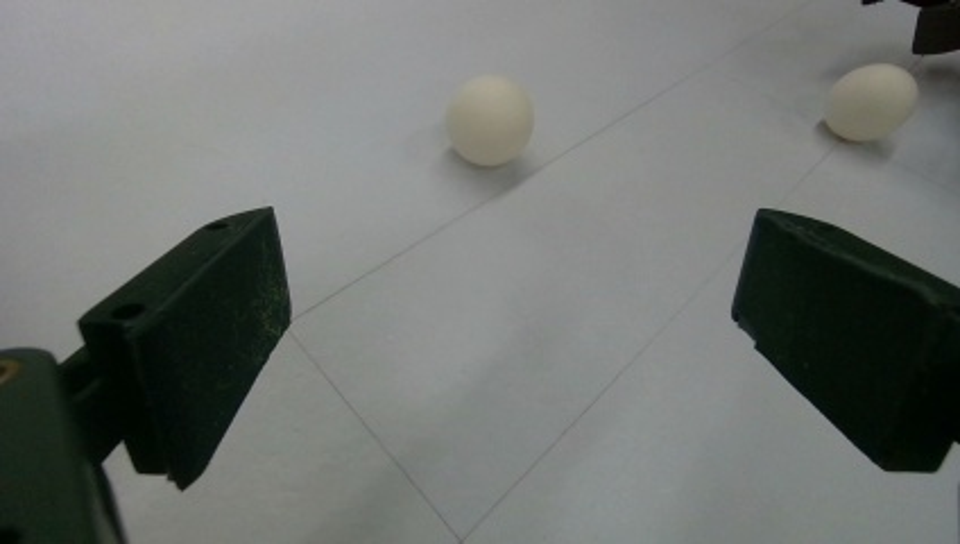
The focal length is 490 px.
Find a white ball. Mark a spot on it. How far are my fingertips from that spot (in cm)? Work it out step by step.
Where the fingertips would meet: pixel (501, 250), depth: about 10.8 cm
White ball: pixel (492, 107), depth: about 20.9 cm
Ahead = object depth - fingertip depth = 20.9 - 10.8 = 10.1 cm
Right of the fingertips: about 0.1 cm
Down from the fingertips: about -6.5 cm
Distance = sqrt(ahead^2 + right^2 + down^2) = sqrt(10.1^2 + 0.1^2 + (-6.5)^2) = 12.0 cm
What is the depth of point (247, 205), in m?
0.205
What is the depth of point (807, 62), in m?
0.340
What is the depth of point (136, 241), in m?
0.188
